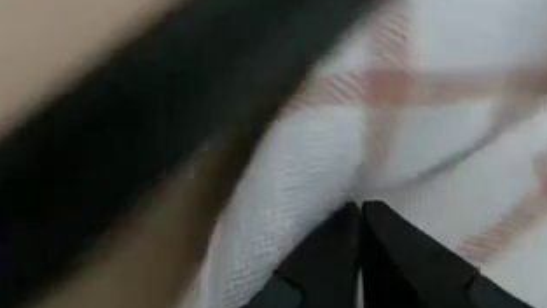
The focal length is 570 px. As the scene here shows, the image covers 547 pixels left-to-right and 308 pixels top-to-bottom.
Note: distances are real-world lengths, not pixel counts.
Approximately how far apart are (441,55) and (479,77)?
11 mm

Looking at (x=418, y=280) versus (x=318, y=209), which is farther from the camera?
(x=318, y=209)

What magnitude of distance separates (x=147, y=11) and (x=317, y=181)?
0.04 m

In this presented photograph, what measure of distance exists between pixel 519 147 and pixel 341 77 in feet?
0.14

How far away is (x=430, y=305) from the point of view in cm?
6.6

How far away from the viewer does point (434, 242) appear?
0.09 meters

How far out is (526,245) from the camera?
12.1 centimetres

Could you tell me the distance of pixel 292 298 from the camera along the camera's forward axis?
6.8 cm

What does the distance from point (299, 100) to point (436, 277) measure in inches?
1.72

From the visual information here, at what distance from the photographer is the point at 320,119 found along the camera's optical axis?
105mm

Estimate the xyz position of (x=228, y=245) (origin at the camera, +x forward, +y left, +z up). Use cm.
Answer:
(10.2, 0.8, -1.6)

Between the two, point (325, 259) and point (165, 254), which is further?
point (165, 254)

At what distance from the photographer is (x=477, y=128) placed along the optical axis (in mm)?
118

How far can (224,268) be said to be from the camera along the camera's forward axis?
0.10 metres

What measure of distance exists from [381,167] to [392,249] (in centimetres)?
2.9

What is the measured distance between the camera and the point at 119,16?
9.7 centimetres

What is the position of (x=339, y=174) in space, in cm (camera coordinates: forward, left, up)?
(10.6, -1.3, -0.4)

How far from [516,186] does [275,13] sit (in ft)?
0.21

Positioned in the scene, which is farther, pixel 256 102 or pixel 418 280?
pixel 256 102

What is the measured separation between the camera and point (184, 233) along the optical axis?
0.342ft

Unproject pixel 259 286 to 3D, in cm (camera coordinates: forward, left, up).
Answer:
(10.0, 0.2, -2.3)
